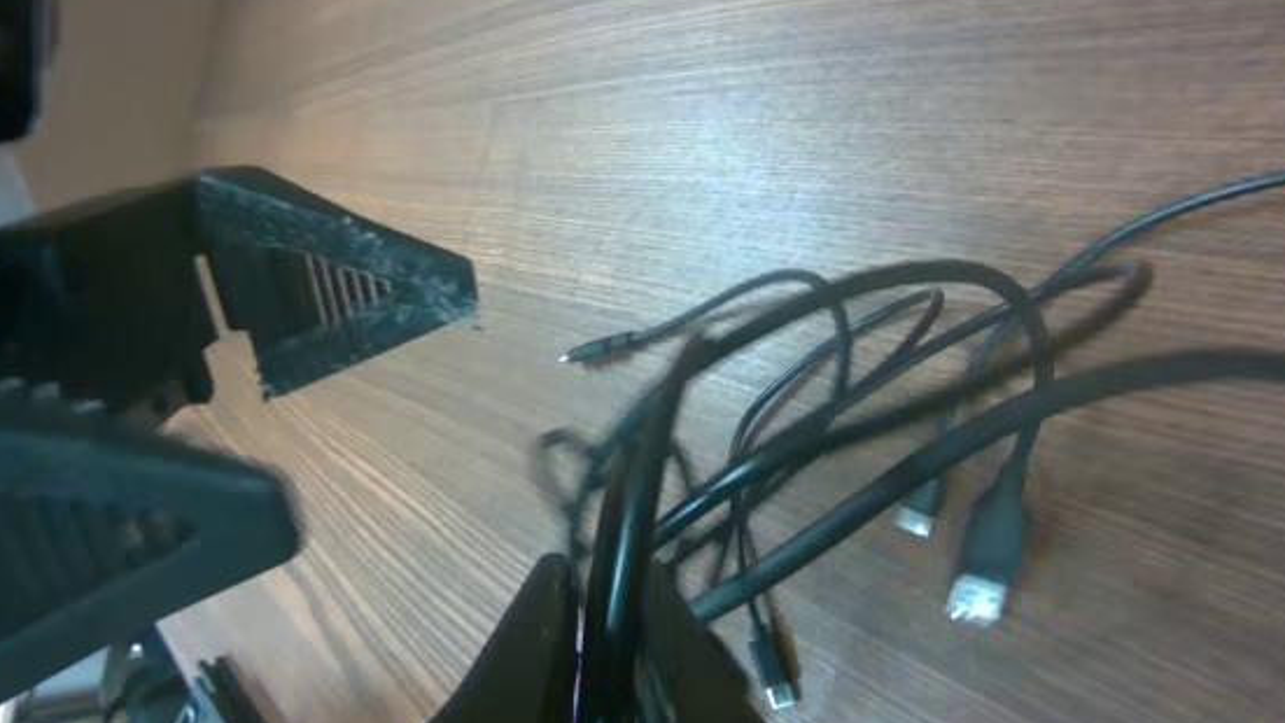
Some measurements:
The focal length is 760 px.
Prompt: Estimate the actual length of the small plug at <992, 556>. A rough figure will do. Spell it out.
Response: Five centimetres.

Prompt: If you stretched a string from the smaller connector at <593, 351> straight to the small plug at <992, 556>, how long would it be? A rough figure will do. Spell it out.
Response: Eighteen centimetres.

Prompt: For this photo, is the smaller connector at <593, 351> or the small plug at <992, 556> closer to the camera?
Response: The small plug.

